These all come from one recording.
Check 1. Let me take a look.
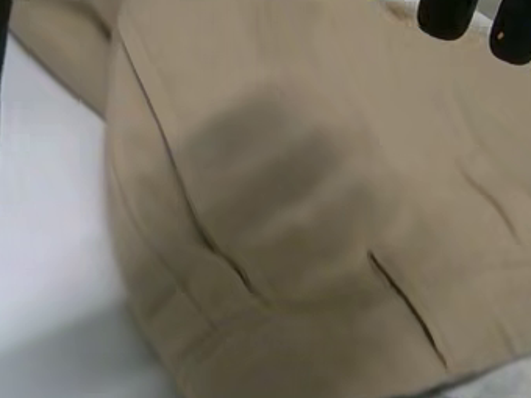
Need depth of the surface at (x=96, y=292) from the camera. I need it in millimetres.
Approximately 202 mm.
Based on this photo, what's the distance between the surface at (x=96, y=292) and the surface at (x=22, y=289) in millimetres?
Approximately 23 mm.
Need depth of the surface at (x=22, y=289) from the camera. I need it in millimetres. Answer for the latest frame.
Approximately 192 mm.
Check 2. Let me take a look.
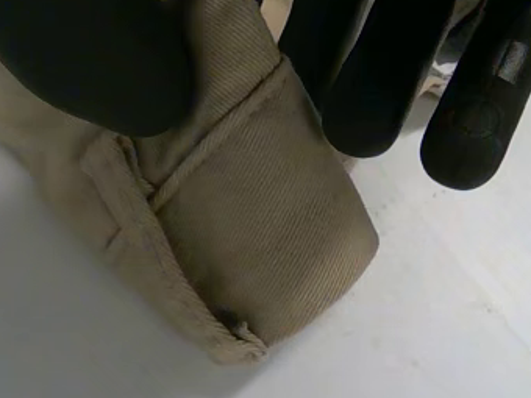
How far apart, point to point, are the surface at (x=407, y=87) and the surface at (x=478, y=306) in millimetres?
Approximately 127 mm.
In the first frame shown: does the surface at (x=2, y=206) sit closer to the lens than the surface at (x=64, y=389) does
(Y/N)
N.
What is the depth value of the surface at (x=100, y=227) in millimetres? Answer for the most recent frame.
Approximately 143 mm.
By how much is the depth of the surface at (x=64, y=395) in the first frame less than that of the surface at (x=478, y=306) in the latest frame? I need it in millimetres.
49 mm.
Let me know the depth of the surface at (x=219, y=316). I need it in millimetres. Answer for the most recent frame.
Approximately 144 mm.
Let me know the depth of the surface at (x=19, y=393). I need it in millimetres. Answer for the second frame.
Approximately 127 mm.
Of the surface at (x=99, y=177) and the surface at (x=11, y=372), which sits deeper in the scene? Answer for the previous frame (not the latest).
The surface at (x=99, y=177).
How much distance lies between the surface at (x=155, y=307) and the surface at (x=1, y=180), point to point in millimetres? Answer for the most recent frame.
Approximately 49 mm.
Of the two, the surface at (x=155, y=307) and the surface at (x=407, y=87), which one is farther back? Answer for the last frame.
The surface at (x=155, y=307).
